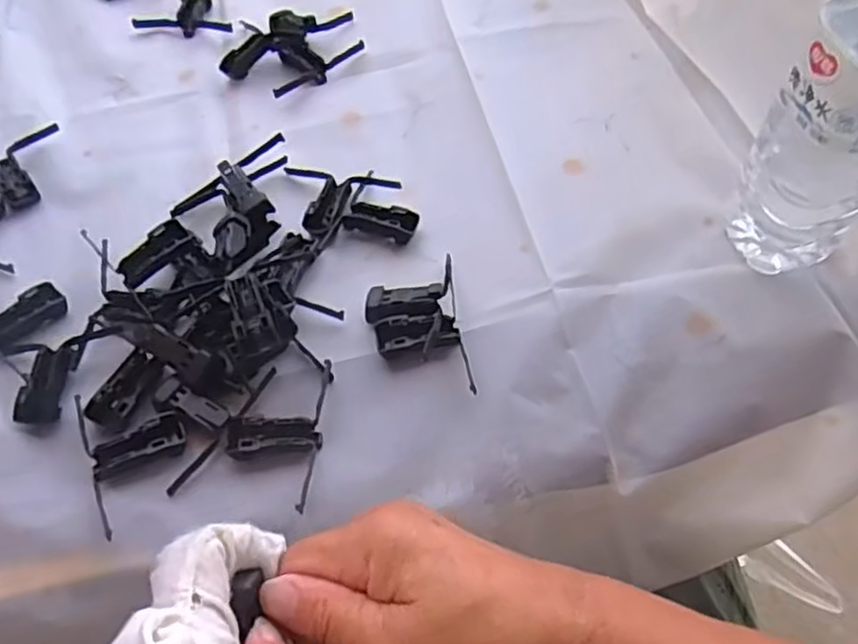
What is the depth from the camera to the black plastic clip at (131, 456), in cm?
36.1
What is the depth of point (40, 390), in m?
0.382
